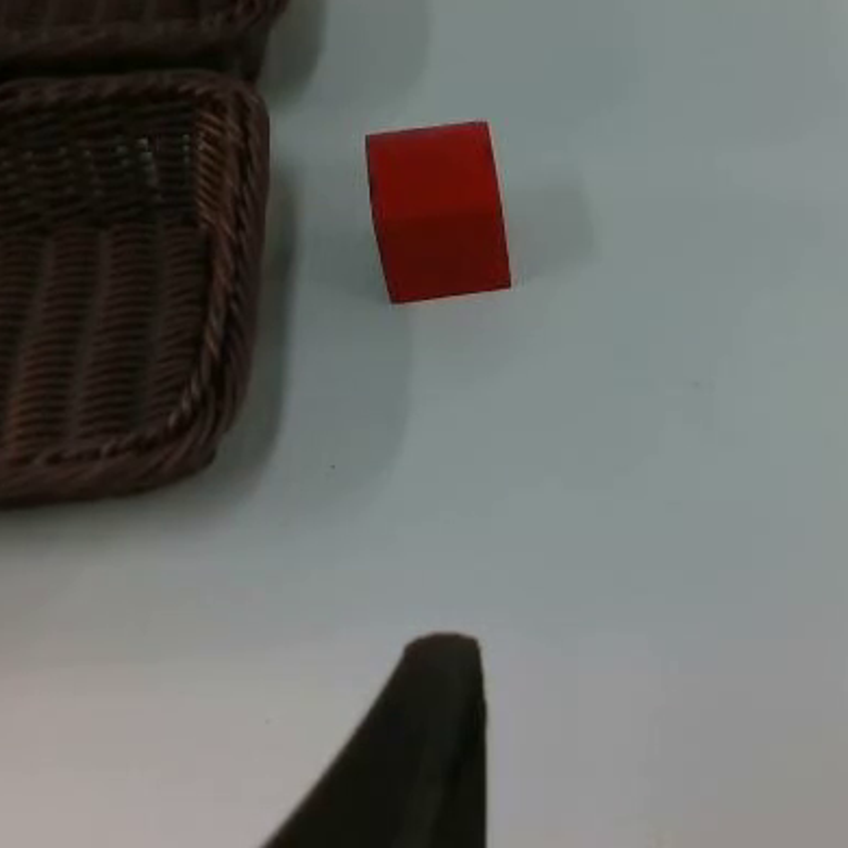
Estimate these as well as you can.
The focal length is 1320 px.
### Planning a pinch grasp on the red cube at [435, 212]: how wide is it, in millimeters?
49 mm

